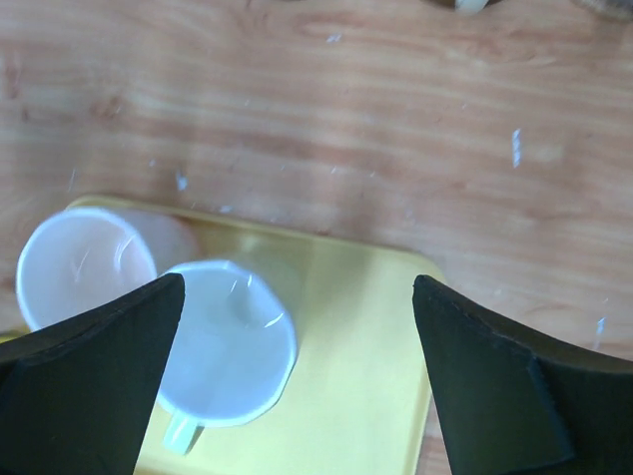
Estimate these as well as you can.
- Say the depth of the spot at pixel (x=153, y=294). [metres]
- 0.122 metres.
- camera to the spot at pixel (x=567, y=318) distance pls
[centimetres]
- 28.2 centimetres.
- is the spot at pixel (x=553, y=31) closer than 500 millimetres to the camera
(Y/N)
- Y.
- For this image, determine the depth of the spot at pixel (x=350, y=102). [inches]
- 11.4 inches.
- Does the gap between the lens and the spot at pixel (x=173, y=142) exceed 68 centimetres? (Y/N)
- N.
